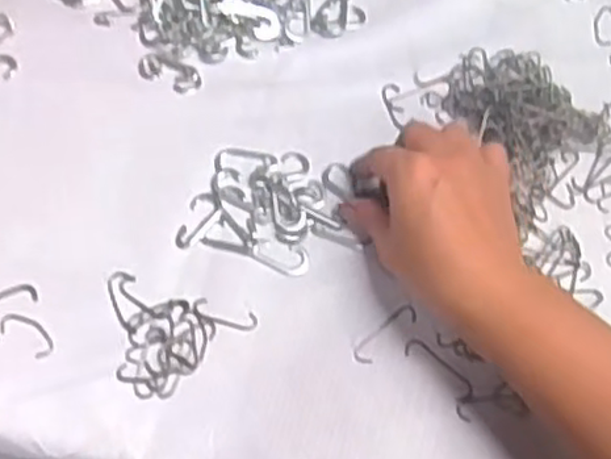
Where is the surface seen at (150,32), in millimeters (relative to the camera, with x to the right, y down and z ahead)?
(-97, -126, 540)

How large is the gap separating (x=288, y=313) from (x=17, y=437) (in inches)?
5.86

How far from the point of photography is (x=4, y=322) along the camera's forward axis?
46.2 cm

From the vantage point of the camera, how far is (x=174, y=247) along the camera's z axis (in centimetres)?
48.0

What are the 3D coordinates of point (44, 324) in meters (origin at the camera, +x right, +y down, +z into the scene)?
(-0.138, 0.050, 0.461)

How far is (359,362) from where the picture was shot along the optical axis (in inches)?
17.62

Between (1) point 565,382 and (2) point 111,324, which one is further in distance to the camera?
(2) point 111,324

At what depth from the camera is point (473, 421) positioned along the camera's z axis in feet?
1.415

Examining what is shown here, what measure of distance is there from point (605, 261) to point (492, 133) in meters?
0.103

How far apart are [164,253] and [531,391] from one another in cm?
22.0

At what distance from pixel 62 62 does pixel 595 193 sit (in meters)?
0.341

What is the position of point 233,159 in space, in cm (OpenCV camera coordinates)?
(-4.2, -4.2, 50.2)

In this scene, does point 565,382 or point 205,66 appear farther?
point 205,66

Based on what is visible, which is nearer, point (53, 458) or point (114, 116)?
point (53, 458)

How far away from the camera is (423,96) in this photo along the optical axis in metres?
0.522

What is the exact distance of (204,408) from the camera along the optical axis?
17.41 inches

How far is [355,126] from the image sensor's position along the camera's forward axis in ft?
1.677

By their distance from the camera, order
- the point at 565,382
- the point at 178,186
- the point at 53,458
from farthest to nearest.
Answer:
the point at 178,186, the point at 53,458, the point at 565,382

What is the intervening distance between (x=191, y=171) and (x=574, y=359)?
0.252 metres

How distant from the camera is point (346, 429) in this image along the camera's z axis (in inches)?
17.09

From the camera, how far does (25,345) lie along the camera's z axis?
45.7 cm

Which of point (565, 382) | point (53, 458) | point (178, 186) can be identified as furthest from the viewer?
point (178, 186)

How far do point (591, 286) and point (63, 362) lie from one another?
0.961 ft
